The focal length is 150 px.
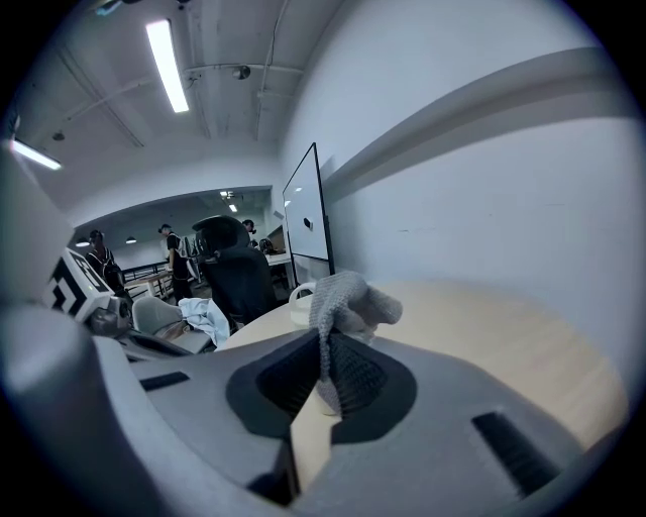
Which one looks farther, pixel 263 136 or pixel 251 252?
pixel 263 136

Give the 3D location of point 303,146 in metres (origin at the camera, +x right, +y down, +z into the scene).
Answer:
(-0.241, -1.254, 1.537)

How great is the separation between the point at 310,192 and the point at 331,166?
26.7 centimetres

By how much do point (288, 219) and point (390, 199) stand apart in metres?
1.483

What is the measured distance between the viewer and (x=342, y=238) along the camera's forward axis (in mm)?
1407

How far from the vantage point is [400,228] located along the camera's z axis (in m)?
0.809

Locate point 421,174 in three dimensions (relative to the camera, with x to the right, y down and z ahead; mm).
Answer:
(471, -392, 613)

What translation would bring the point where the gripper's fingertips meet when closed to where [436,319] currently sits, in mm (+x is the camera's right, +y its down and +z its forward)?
(315, 124, 237)

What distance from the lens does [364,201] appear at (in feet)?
3.385

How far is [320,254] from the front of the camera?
1201mm

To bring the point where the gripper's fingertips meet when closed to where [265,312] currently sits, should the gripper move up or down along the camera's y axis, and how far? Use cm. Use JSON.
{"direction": "down", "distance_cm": 21.3}

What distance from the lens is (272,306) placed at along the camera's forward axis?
2.126 ft

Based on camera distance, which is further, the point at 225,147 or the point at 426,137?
the point at 225,147

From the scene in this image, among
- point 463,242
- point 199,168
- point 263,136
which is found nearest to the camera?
point 463,242

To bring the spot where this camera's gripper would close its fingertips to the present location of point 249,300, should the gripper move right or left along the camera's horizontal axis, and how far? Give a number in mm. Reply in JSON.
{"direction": "left", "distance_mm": 356}

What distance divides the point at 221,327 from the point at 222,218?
0.907 meters

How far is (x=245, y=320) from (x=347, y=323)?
2.456 ft

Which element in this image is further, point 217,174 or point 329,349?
point 217,174

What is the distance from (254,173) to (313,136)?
1.872 metres

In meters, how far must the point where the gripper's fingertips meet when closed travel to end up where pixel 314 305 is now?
0.016

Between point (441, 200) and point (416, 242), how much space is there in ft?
0.824

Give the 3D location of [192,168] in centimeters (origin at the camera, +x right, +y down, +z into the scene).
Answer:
(-245.4, -162.0, 206.6)

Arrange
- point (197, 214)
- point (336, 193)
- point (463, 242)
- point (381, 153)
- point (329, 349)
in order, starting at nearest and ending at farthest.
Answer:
1. point (329, 349)
2. point (463, 242)
3. point (381, 153)
4. point (336, 193)
5. point (197, 214)

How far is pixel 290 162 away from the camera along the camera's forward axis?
6.843ft

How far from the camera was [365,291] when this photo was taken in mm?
116

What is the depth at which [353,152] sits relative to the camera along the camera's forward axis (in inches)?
32.55

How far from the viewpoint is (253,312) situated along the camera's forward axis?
715mm
